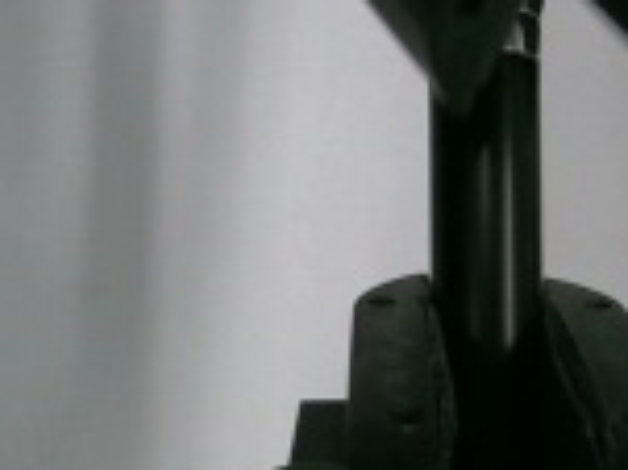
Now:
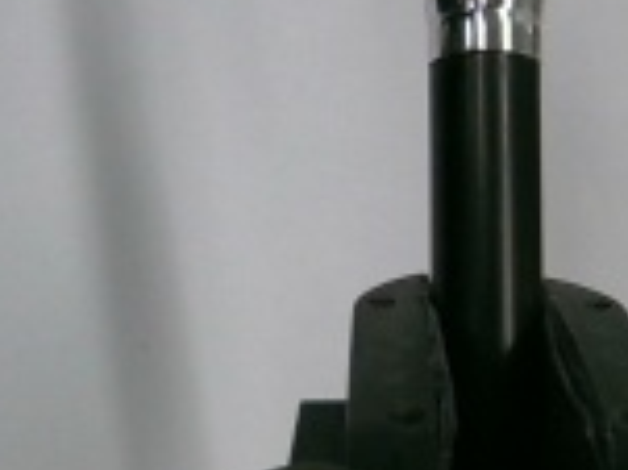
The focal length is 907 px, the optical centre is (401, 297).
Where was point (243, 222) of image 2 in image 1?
hidden
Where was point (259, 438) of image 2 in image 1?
out of view
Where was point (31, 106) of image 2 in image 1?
[216, 226]
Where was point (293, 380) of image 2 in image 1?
out of view
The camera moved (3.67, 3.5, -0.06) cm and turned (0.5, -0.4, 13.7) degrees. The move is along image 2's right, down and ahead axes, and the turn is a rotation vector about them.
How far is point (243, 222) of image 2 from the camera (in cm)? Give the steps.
Same point in image 1: hidden, so can't triangulate
Depth ≈ 19.4 cm
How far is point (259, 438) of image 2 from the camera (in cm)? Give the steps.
Same point in image 1: out of view, so can't triangulate
Depth ≈ 18.7 cm
